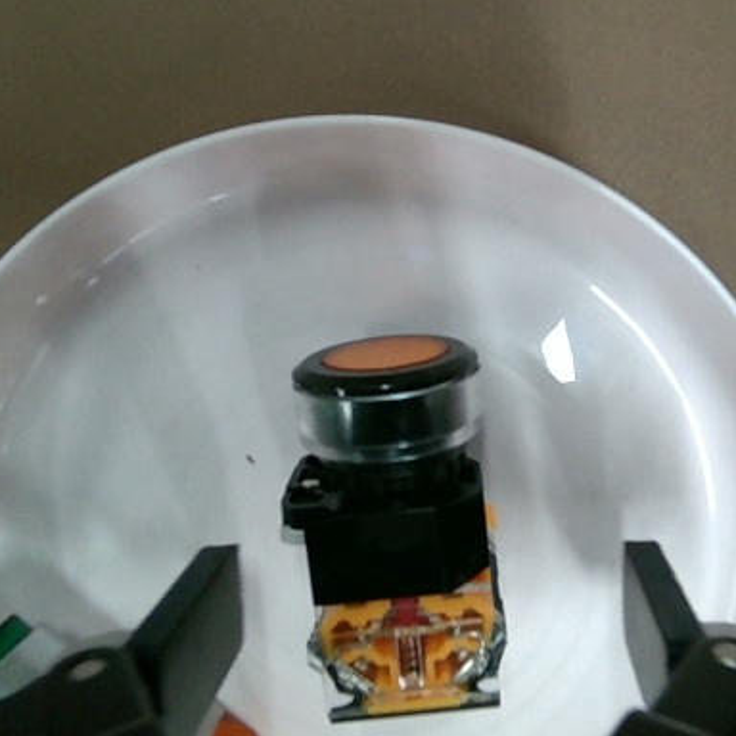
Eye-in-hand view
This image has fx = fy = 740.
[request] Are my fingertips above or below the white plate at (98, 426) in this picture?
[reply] below
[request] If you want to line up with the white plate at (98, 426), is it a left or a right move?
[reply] left
